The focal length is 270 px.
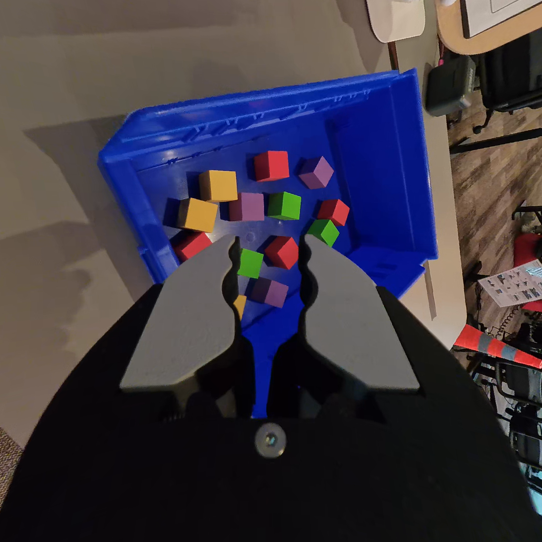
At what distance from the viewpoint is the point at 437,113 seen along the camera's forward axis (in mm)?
476

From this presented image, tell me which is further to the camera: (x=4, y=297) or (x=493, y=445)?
(x=4, y=297)

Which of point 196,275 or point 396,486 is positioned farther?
point 196,275

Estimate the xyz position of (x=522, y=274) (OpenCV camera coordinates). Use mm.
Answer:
(1983, 14, 2114)

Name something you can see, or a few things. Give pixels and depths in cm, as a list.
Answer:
- blue plastic bin (400, 178): 31.4 cm
- orange traffic cone (497, 349): 162.8 cm
- green cube (250, 262): 25.6 cm
- white tray (396, 6): 37.9 cm
- small black box (448, 88): 43.7 cm
- red cube (282, 251): 27.8 cm

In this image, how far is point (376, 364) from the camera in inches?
2.74

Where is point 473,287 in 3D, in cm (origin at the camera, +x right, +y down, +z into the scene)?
(207.9, 15.1, 277.0)

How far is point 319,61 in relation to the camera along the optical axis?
309 mm

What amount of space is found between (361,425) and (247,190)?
25.1 cm

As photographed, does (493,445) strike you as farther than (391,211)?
No

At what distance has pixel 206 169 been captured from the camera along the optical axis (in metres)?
0.24

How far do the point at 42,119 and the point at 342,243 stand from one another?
1.084ft

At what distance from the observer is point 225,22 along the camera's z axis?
0.24 m

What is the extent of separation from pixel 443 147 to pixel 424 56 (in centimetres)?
16.9

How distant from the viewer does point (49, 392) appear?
200 mm

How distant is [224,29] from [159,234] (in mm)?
212

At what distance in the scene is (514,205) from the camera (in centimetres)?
340.7

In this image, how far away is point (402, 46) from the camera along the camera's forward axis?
40.7cm
